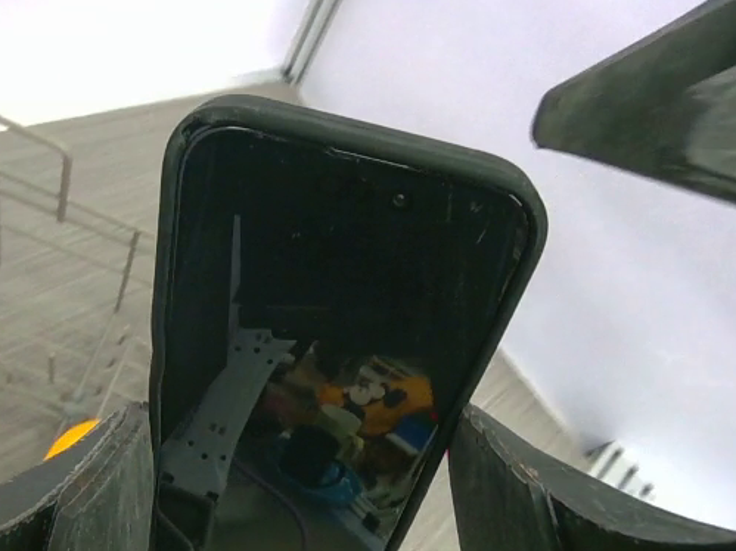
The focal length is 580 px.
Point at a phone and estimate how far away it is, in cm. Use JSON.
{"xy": [344, 261], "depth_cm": 11.4}
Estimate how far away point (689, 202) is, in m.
0.600
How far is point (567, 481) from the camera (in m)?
0.091
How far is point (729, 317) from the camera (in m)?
0.617
